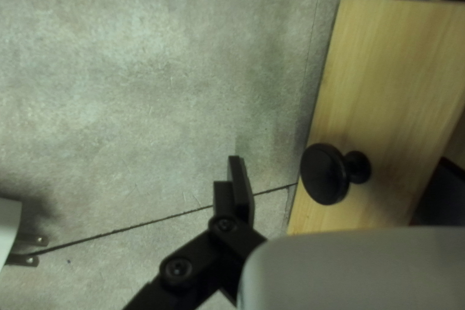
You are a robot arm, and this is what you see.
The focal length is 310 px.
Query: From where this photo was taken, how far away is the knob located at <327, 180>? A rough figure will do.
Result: The range from the camera to the knob located at <327, 180> is 17 cm.
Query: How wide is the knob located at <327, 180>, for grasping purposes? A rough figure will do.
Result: For the knob located at <327, 180>, the width is 3 cm.
